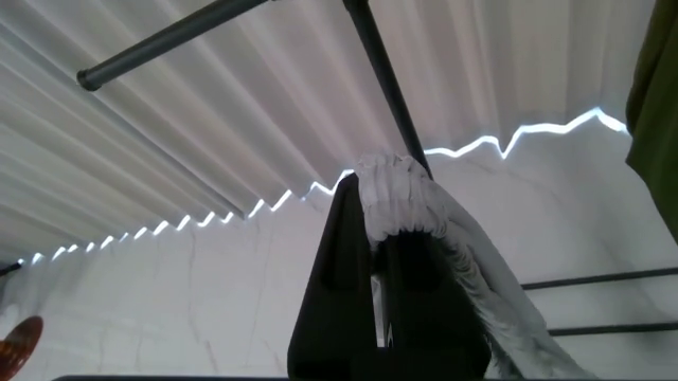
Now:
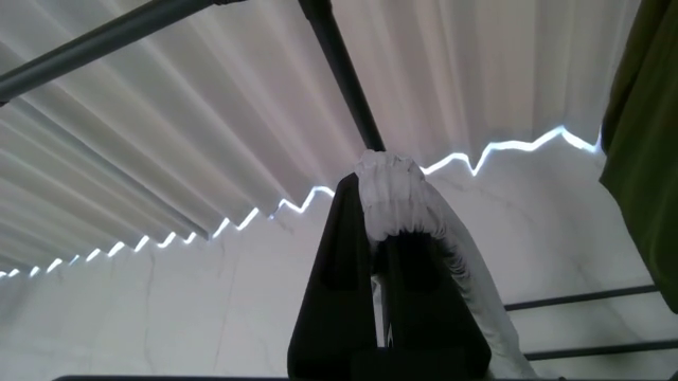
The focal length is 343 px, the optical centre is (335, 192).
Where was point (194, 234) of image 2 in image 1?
[231, 214]
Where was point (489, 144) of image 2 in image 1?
[520, 127]
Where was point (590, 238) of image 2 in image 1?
[622, 220]
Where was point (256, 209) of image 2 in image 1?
[289, 190]
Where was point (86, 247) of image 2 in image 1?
[134, 225]
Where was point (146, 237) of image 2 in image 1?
[188, 217]
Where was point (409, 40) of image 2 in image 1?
[439, 24]
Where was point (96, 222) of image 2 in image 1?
[144, 203]
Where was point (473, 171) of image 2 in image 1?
[502, 154]
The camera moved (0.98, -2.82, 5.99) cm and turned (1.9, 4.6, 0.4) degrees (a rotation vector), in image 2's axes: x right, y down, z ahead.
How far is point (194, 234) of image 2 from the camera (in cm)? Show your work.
In image 1: (231, 214)
Lens distortion: small
Without the rotation = (231, 214) rotated by (-1.9, -4.6, -0.4) degrees = (200, 227)
Parallax in y = 227 - 234 = -7 px, too small to triangulate
Estimated depth ~ 176.4 cm
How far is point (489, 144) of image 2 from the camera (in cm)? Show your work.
In image 1: (520, 127)
Lens distortion: small
Without the rotation = (520, 127) rotated by (-1.9, -4.6, -0.4) degrees = (485, 140)
Parallax in x = 485 - 489 = -4 px, too small to triangulate
Estimated depth ~ 135.4 cm
